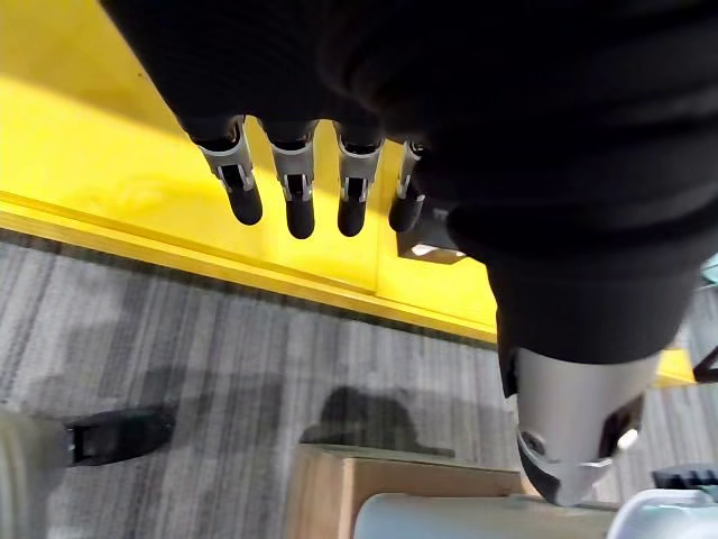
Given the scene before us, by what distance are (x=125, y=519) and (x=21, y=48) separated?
0.549 m

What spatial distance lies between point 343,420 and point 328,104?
0.584 metres

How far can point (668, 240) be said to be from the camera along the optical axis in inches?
1.83

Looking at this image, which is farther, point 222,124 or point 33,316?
point 33,316

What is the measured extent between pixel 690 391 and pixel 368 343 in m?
1.189

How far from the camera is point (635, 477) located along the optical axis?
2.838 feet

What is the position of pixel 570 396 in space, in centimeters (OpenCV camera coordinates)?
(5.7, 3.3, 9.5)

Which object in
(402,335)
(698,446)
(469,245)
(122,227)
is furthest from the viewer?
(698,446)

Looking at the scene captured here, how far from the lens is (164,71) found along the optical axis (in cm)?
6.1

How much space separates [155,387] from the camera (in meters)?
0.479

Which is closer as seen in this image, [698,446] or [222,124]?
[222,124]

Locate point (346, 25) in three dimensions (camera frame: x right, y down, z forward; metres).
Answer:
(-0.003, -0.035, 0.046)

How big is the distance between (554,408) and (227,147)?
0.130 metres

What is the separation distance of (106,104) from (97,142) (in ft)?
0.158

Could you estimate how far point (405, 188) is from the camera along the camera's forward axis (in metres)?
0.124

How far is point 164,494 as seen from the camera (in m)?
0.447

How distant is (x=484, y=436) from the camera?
0.698 metres

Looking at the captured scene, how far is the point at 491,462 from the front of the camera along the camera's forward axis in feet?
2.261

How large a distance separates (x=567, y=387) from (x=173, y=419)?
1.742ft

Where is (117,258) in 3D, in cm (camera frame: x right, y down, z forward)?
(-37.3, -3.3, 50.4)

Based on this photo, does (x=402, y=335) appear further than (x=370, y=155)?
Yes

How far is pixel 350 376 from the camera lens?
0.612 m

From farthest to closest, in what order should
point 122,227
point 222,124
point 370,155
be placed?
point 122,227
point 370,155
point 222,124
